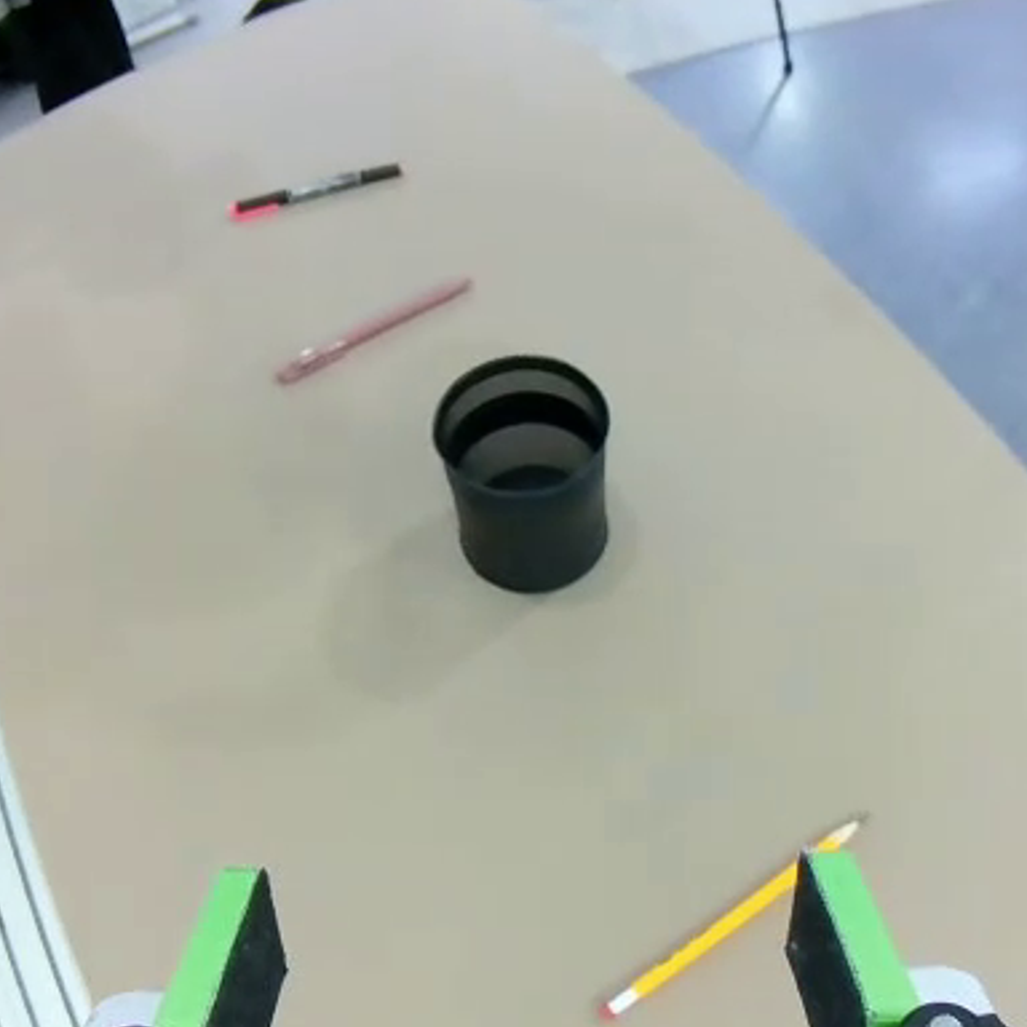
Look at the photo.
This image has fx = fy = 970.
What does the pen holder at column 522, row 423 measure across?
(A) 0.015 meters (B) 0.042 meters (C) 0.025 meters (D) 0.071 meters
(D) 0.071 meters
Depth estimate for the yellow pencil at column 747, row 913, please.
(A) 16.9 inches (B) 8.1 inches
(A) 16.9 inches
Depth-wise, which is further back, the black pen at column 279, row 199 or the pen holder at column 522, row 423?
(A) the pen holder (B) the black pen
(B) the black pen
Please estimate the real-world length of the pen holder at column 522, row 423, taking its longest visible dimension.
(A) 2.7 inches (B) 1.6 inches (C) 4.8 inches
(C) 4.8 inches
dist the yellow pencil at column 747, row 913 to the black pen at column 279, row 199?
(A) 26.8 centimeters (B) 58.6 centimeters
(B) 58.6 centimeters
